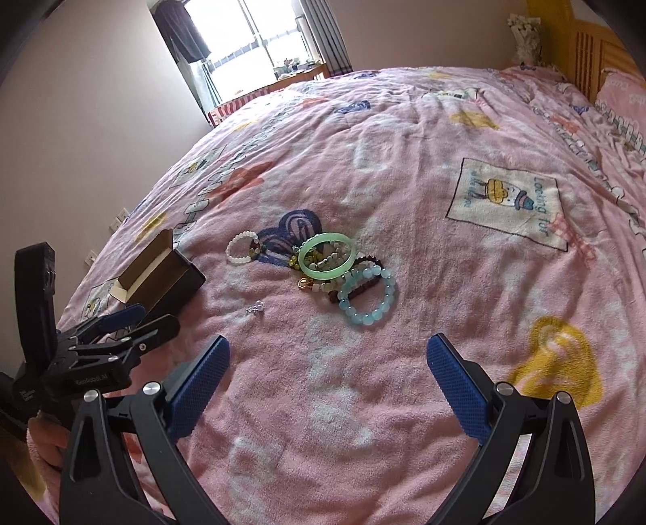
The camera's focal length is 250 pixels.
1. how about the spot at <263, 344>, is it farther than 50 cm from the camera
No
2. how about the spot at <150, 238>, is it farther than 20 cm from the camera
Yes
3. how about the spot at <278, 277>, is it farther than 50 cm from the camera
No
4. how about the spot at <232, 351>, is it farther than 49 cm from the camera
No
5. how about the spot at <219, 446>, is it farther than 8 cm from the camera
Yes
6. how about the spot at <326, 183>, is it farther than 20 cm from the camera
Yes
